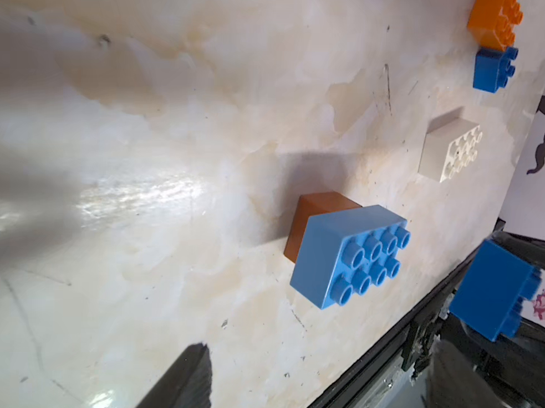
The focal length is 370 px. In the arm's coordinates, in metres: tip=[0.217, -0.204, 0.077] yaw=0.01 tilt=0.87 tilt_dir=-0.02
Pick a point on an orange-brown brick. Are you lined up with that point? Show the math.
Orange-brown brick: at (494, 14)
Spot straight below the gripper: (178, 251)
Gap right in the image: about 0.244 m
Gap up in the image: about 0.048 m
Image right, in the arm's axes = (cos(yaw), sin(yaw)) = (cos(0.01), sin(0.01)) = (1.000, 0.010)
Image up, in the arm's axes = (-sin(yaw), cos(yaw)) = (-0.010, 1.000)
Move = gap right * image right + gap up * image up = 0.244 * (1.000, 0.010) + 0.048 * (-0.010, 1.000) = (0.244, 0.050) m
Target = tip + move = (0.217, -0.204) + (0.244, 0.050) = (0.461, -0.154) m
Distance to move = sqrt(0.244^2 + 0.050^2) = 0.249 m
Lined up (within 0.02 m)? 0.249 >= 0.02, so no
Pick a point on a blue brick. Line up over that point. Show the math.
Blue brick: at (354, 241)
Spot straight below the gripper: (178, 251)
Gap right in the image: about 0.055 m
Gap up in the image: about -0.011 m (as if seen from straight overhead; perspective puts the point's pixel above the landing spot)
Image right, in the arm's axes = (cos(yaw), sin(yaw)) = (cos(0.01), sin(0.01)) = (1.000, 0.010)
Image up, in the arm's axes = (-sin(yaw), cos(yaw)) = (-0.010, 1.000)
Move = gap right * image right + gap up * image up = 0.055 * (1.000, 0.010) + (-0.011) * (-0.010, 1.000) = (0.055, -0.010) m
Target = tip + move = (0.217, -0.204) + (0.055, -0.010) = (0.272, -0.214) m
Distance to move = sqrt(0.055^2 + (-0.010)^2) = 0.056 m
Already lined up (within 0.02 m)? 0.056 >= 0.02, so no
